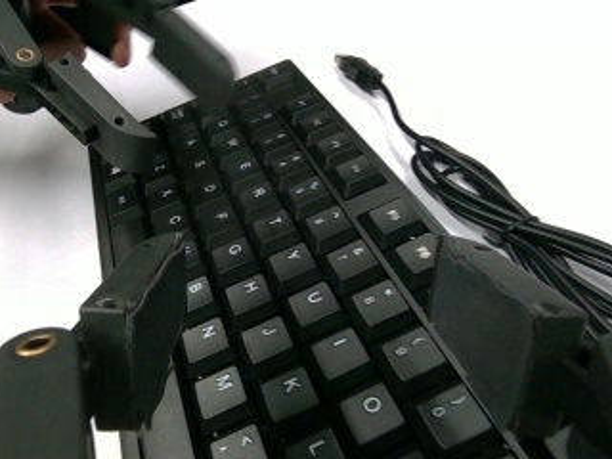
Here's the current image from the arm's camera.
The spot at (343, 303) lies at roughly 143 mm from the camera.
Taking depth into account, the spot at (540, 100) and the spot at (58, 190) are 265 mm apart.
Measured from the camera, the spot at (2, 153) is 260 mm away.
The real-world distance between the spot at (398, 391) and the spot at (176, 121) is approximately 174 mm.
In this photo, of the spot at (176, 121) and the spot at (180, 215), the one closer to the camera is the spot at (180, 215).
